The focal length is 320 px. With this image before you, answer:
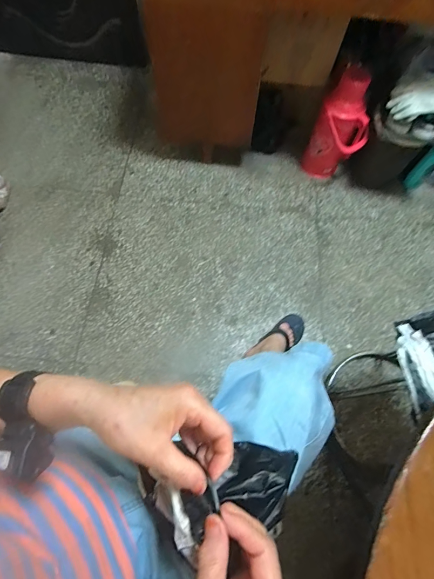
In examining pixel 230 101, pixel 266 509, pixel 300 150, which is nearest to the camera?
pixel 266 509

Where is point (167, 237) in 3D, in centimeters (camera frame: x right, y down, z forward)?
(-19.6, -20.7, 125.6)

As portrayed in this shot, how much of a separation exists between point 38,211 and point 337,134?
119.3 centimetres

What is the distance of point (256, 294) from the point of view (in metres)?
1.173

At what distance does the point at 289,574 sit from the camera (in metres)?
0.876

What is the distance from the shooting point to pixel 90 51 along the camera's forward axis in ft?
5.058

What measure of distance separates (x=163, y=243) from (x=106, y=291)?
0.933 feet

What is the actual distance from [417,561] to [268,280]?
96.9 cm

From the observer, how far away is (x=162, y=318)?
113.1 centimetres

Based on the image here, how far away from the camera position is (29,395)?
295mm

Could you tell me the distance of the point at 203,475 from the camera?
27.1 centimetres

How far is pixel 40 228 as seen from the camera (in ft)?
4.051

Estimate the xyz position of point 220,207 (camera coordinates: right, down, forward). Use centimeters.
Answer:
(1.5, -33.9, 131.3)

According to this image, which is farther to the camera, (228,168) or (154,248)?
(228,168)

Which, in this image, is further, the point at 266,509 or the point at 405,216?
the point at 405,216

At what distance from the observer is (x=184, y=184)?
4.404ft

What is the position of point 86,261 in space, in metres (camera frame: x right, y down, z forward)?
(-0.495, -0.105, 1.198)

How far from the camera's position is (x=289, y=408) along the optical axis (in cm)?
44.8

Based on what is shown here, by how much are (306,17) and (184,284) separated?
906 millimetres

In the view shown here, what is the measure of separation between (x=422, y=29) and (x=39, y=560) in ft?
5.485

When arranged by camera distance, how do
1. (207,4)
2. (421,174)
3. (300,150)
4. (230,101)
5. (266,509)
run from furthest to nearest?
(300,150) > (421,174) > (230,101) > (207,4) > (266,509)

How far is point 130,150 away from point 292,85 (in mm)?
707

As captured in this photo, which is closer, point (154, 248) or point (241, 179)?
point (154, 248)
